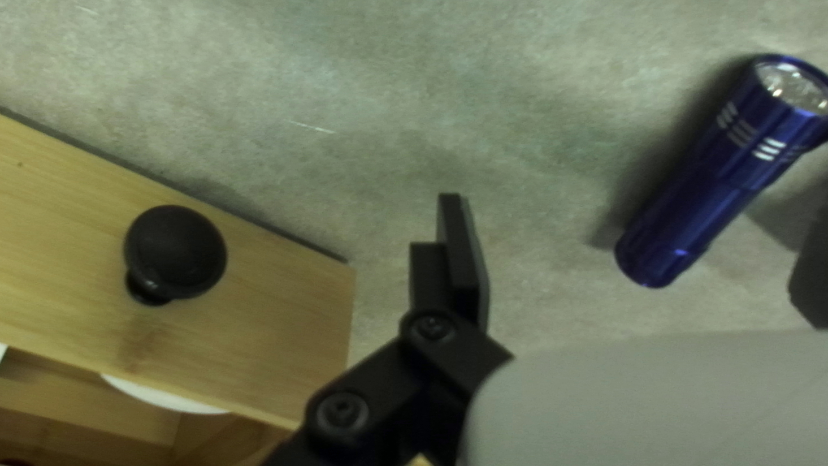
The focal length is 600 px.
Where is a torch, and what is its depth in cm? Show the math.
Position in the image: (715, 184)
Edge pixels: (614, 253), (827, 75)
Span in pixels = √((827 - 614)² + (253 - 75)²) = 278 px
Actual span ≈ 8.5 cm
Depth = focal length · actual span / span in pixels = 600 · 8.5 / 278 = 18.3 cm
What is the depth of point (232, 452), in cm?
26.7
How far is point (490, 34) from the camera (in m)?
0.169
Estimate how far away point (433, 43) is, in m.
0.172
